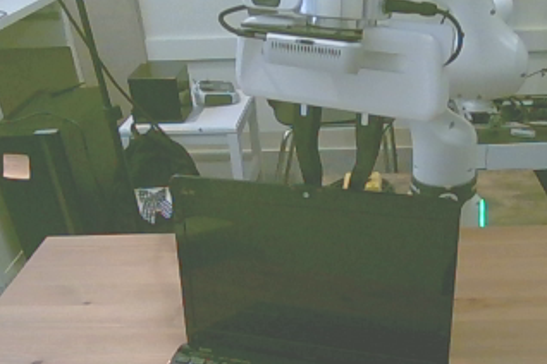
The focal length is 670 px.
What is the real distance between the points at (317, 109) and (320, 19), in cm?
8.9
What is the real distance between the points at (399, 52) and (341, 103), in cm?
7.0
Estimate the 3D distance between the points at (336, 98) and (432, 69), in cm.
9.2
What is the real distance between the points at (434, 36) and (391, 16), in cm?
4.6
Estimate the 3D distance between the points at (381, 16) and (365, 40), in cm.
2.3
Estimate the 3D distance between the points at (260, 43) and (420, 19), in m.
0.148
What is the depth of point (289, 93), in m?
0.614
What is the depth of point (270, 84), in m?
0.618
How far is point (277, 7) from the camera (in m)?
0.570
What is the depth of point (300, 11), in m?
0.558
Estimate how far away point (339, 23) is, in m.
0.559
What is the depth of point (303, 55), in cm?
59.8
